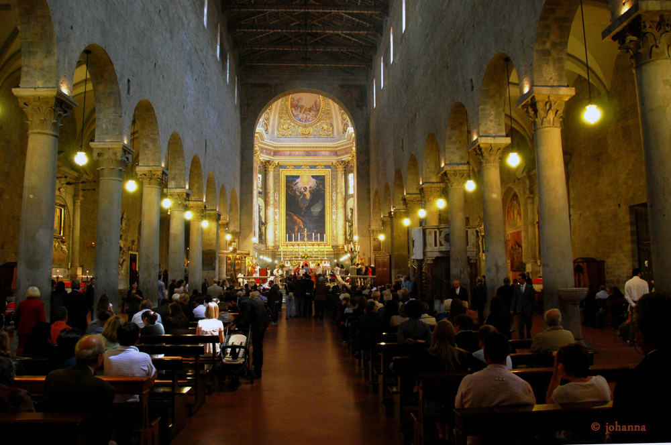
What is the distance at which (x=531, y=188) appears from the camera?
72.3 ft

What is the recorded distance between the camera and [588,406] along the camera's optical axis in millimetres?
2906

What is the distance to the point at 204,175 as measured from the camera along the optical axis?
2042 cm

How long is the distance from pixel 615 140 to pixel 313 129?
30148 mm

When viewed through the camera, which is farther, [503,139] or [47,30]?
[503,139]

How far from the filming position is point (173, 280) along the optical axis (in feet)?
52.2

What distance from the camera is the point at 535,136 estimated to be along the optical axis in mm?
9305

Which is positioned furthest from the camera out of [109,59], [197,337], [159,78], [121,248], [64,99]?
[121,248]

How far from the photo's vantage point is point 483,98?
12117 mm

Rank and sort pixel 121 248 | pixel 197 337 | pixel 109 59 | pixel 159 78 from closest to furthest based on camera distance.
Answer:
pixel 197 337
pixel 109 59
pixel 159 78
pixel 121 248

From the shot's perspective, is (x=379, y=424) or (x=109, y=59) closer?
(x=379, y=424)

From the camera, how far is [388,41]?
25062mm

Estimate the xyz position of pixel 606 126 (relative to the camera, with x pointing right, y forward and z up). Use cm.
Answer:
(880, 1619, 311)

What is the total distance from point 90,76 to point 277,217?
31988 mm

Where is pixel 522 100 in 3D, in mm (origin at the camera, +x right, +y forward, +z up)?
(3503, 9336, 2296)

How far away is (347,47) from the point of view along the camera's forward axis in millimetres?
29031

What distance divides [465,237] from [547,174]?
5906 mm

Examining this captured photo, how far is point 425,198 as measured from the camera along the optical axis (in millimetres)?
17781

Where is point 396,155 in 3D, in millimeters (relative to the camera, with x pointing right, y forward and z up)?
(2761, 22641, 3035)

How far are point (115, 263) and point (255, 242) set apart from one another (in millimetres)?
25461

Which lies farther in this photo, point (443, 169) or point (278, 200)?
point (278, 200)

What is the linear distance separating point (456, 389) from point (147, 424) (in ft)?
8.97

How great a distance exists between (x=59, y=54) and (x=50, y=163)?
1.85 metres
